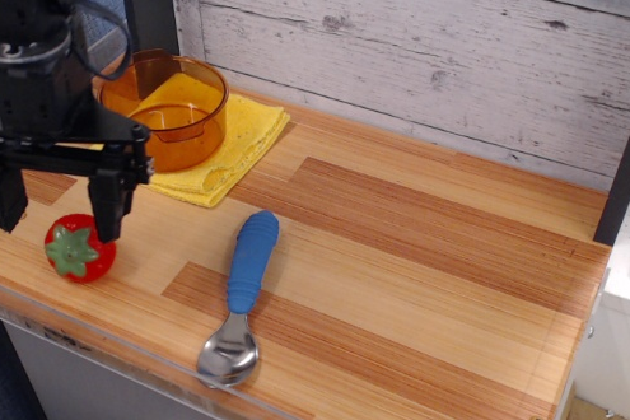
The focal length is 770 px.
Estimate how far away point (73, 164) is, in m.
0.372
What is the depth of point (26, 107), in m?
0.343
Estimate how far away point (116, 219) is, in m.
0.382
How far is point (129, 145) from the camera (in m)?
0.374
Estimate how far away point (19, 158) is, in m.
0.373
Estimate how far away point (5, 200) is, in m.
0.395
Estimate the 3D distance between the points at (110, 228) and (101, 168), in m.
0.037
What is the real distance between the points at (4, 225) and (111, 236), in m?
0.057
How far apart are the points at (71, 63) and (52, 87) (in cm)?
2.3
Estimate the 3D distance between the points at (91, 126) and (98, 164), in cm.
1.9
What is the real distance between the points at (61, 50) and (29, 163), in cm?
7.2
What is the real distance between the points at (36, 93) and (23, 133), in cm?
2.5
